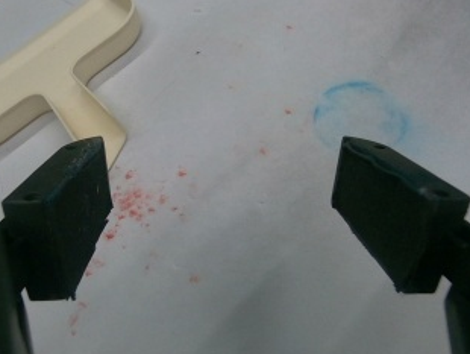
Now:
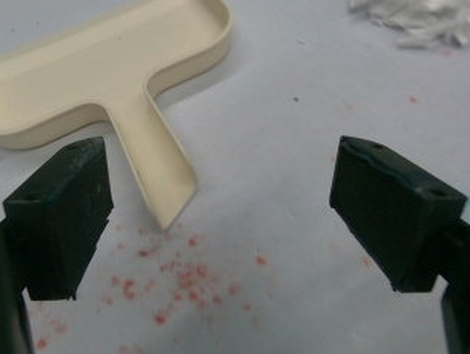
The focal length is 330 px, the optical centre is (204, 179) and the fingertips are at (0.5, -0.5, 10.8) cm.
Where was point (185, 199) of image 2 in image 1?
[119, 147]
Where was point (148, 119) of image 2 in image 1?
[83, 100]
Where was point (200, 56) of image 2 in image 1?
[115, 39]
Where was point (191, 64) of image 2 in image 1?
[108, 47]
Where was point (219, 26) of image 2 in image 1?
[125, 13]
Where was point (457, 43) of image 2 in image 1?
out of view
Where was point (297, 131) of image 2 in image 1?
[201, 75]
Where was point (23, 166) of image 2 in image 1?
out of view
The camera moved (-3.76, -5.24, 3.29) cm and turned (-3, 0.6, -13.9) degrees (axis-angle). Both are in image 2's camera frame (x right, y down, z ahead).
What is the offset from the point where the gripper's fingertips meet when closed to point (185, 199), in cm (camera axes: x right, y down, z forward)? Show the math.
Same point in image 1: (119, 147)
Lens distortion: small
Without the rotation = (119, 147) rotated by (3, -0.6, 13.9) degrees = (127, 109)
Shift in y = 109 - 199 = -90 px
Pixels from centre = 109 - 179 = -70 px
Depth = (focal length * move down - pixels from centre * move ahead) / shift = (330 * (-5.24) - (-70) * 3.29) / (-90) = (-1729.2 - (-230.3)) / (-90) = -1498.9 / (-90) = 16.7 cm
Right of the camera = (x - centre x) * depth / focal length = (185 - 204) * 16.7 / 330 = -1.0 cm
Down from the camera = (y - centre y) * depth / focal length = (199 - 179) * 16.7 / 330 = 1.0 cm
From the fingertips = (right, down, depth) - fingertips = (-1.0, 1.0, 16.7) - (0.5, -0.5, 10.8) = (-1.5, 1.5, 5.9) cm
Between the fingers? no
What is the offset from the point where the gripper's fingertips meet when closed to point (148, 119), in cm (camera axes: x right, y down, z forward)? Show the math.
Same point in image 1: (83, 100)
Lens distortion: small
Without the rotation = (83, 100) rotated by (3, -0.6, 13.9) degrees = (102, 53)
Shift in y = 53 - 119 = -66 px
Pixels from centre = 53 - 179 = -126 px
Depth = (focal length * move down - pixels from centre * move ahead) / shift = (330 * (-5.24) - (-126) * 3.29) / (-66) = (-1729.2 - (-414.54)) / (-66) = -1314.66 / (-66) = 19.9 cm
Right of the camera = (x - centre x) * depth / focal length = (148 - 204) * 19.9 / 330 = -3.4 cm
Down from the camera = (y - centre y) * depth / focal length = (119 - 179) * 19.9 / 330 = -3.6 cm
From the fingertips = (right, down, depth) - fingertips = (-3.4, -3.6, 19.9) - (0.5, -0.5, 10.8) = (-3.9, -3.1, 9.1) cm
Between the fingers? no
